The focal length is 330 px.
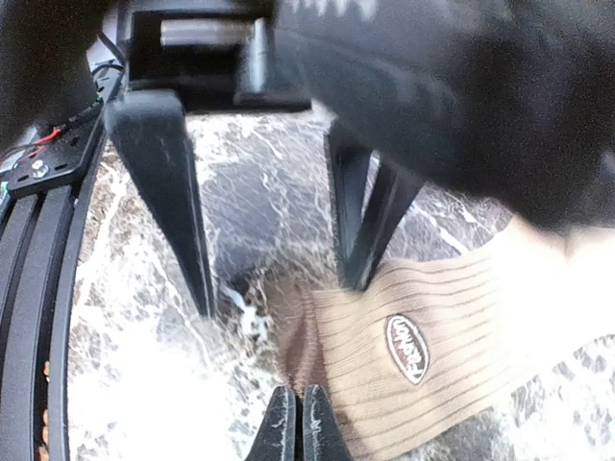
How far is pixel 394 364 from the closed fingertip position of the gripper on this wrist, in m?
0.045

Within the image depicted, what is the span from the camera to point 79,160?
0.639ft

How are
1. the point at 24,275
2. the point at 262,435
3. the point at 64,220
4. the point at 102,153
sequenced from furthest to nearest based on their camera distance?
the point at 102,153 → the point at 64,220 → the point at 24,275 → the point at 262,435

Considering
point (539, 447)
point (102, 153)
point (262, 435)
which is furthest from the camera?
point (102, 153)

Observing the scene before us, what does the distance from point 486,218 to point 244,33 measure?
0.553 feet

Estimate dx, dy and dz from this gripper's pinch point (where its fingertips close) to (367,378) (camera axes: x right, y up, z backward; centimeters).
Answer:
(2.6, -0.5, -2.3)

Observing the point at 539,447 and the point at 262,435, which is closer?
the point at 262,435

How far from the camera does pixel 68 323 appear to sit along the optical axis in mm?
123

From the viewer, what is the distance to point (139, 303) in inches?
5.25

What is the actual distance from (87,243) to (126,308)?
5.3cm

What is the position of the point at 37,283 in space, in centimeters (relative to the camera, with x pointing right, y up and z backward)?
(-13.8, -2.8, -13.5)

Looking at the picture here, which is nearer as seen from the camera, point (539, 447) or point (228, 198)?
point (539, 447)

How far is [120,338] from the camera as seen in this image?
0.121 metres

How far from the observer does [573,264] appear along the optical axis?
14.9cm

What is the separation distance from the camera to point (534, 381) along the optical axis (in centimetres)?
10.9

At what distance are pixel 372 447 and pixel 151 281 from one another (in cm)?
11.7

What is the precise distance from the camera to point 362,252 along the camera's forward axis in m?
0.127

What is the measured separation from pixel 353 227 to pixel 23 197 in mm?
227

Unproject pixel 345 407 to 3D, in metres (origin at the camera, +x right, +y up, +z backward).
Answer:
(0.017, -0.065, -0.109)

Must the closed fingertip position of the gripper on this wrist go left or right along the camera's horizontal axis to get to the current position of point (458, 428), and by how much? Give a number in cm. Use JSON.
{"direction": "right", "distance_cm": 6.1}

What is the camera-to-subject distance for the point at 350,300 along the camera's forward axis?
0.139 meters

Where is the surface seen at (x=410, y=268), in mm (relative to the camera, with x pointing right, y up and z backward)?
(54, -18, -151)

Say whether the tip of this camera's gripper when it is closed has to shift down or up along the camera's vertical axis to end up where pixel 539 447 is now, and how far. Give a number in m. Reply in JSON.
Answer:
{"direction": "down", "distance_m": 0.036}

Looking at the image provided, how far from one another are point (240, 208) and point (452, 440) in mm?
149

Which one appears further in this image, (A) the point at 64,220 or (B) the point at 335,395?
(A) the point at 64,220

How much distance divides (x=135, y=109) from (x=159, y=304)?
93 millimetres

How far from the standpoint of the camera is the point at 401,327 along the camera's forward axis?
12.9cm
